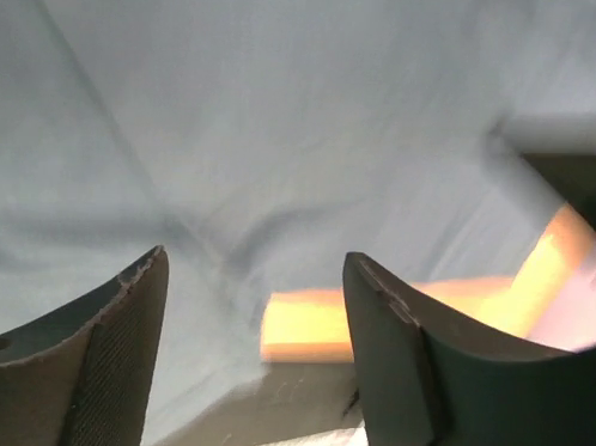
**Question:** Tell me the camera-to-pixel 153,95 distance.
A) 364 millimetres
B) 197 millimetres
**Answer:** B

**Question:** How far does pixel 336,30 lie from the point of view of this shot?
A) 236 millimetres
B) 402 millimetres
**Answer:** A

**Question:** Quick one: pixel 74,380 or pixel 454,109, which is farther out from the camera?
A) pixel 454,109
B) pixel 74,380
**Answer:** A

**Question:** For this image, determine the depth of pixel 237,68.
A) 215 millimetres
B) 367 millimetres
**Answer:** A

